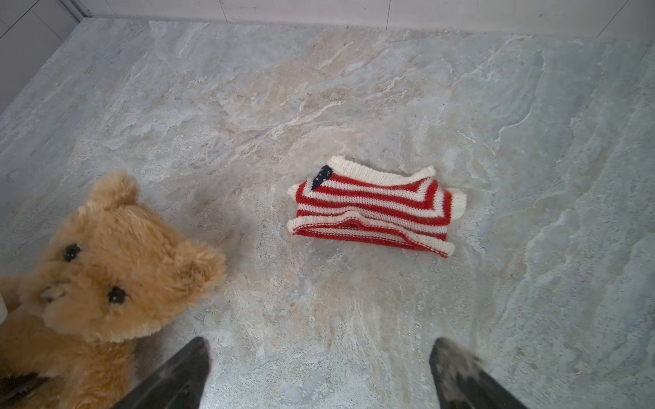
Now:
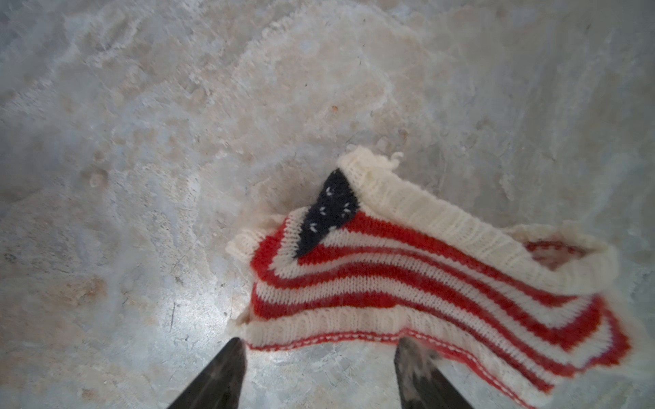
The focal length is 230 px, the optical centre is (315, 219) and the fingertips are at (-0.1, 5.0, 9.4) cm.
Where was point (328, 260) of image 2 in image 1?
[324, 191]
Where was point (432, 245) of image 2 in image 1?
[366, 184]
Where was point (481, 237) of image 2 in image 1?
[384, 177]
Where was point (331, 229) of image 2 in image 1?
[324, 180]
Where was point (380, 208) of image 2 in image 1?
[344, 174]
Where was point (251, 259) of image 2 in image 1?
[296, 192]
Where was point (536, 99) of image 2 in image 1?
[404, 138]
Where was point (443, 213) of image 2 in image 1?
[368, 172]
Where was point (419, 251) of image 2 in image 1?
[360, 186]
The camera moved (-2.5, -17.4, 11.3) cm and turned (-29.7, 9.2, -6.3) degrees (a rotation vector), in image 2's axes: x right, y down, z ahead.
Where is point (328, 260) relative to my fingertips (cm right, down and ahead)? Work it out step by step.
In image 1: (324, 191)
Lens distortion: small
Corrected for the turn = (324, 191) rotated by (29.7, -9.2, 6.3) degrees = (295, 47)
Shift in y = 47 − 260 = -213 px
Pixels from centre = 47 − 219 = -172 px
Depth = (focal length × move down − pixels from centre × move ahead) / shift = (230 × (-17.4) − (-172) × 11.3) / (-213) = (-4002 − (-1943.6)) / (-213) = -2058.4 / (-213) = 9.7 cm
Right of the camera = (x − centre x) × depth / focal length = (328 − 315) × 9.7 / 230 = 0.5 cm
Down from the camera = (y − centre y) × depth / focal length = (260 − 219) × 9.7 / 230 = 1.7 cm
Offset = (right, down, depth) − fingertips = (0.5, 1.7, 9.7) − (-0.1, 5.0, 9.4) = (0.6, -3.3, 0.3) cm
Between the fingers? no
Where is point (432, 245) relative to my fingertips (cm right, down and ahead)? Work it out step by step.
In image 1: (366, 184)
Lens distortion: small
Corrected for the turn = (366, 184) rotated by (29.7, -9.2, 6.3) degrees = (347, 46)
Shift in y = 46 − 245 = -199 px
Pixels from centre = 46 − 219 = -173 px
Depth = (focal length × move down − pixels from centre × move ahead) / shift = (230 × (-17.4) − (-173) × 11.3) / (-199) = (-4002 − (-1954.9)) / (-199) = -2047.1 / (-199) = 10.3 cm
Right of the camera = (x − centre x) × depth / focal length = (432 − 315) × 10.3 / 230 = 5.2 cm
Down from the camera = (y − centre y) × depth / focal length = (245 − 219) × 10.3 / 230 = 1.2 cm
Offset = (right, down, depth) − fingertips = (5.2, 1.2, 10.3) − (-0.1, 5.0, 9.4) = (5.3, -3.8, 0.9) cm
Between the fingers? no
